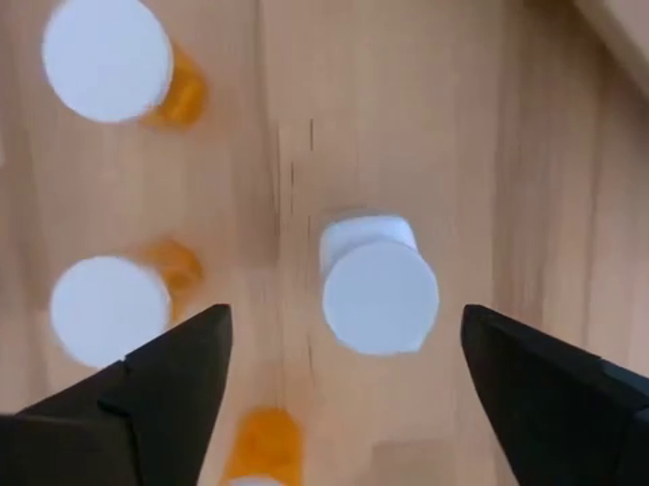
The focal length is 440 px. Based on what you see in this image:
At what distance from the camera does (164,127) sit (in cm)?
20.9

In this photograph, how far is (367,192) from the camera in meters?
0.22

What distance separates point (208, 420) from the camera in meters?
0.09

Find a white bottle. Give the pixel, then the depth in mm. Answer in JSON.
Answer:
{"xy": [380, 293], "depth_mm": 144}

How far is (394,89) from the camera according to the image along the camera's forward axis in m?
0.21

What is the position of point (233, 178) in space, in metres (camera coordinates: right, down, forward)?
(-0.046, -0.032, 0.221)

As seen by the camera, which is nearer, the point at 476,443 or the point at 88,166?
the point at 88,166

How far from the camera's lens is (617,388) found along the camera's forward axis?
0.07 meters

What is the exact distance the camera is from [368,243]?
14.2 centimetres

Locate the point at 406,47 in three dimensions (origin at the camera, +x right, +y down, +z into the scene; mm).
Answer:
(39, -93, 211)

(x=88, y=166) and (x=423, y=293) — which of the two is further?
(x=88, y=166)

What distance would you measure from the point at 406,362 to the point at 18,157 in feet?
0.75

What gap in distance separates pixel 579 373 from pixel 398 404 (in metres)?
0.18

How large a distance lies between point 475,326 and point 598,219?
0.540 ft

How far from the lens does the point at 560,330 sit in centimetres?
23.5

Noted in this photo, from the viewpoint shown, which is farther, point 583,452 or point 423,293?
point 423,293

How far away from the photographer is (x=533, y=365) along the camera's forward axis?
0.08m

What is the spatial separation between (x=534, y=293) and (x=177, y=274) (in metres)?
0.18
